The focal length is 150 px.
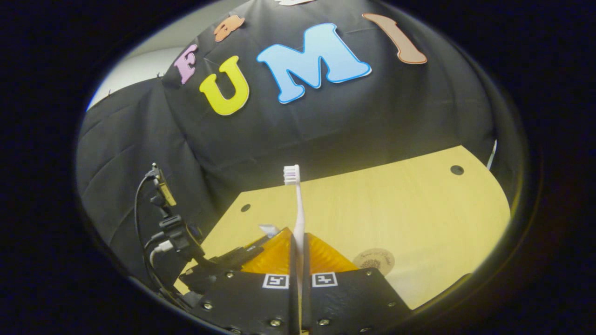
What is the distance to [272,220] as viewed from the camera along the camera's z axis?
1.698 feet

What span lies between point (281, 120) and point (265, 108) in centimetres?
9.5

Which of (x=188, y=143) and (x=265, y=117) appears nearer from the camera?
(x=265, y=117)

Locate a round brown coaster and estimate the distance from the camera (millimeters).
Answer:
(374,261), 238 millimeters

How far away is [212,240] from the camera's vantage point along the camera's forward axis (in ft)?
1.762

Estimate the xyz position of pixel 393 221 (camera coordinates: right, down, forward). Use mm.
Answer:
(238, 107, 303)

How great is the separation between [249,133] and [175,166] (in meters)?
0.632

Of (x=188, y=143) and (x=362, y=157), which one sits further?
(x=188, y=143)

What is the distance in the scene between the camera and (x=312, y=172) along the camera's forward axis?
0.667 metres

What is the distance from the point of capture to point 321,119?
513 mm

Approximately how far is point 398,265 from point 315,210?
31.5 centimetres

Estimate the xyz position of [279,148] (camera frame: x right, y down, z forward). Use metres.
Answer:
(-0.065, -0.168, 0.656)

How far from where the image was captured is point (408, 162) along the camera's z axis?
45.8cm

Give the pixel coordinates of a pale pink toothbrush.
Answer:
[298, 205]

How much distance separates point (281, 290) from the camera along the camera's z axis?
0.060m

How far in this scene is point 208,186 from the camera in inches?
40.52

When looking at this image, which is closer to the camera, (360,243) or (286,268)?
(286,268)

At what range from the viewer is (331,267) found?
8.5 cm

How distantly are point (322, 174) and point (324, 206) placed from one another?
0.733 ft
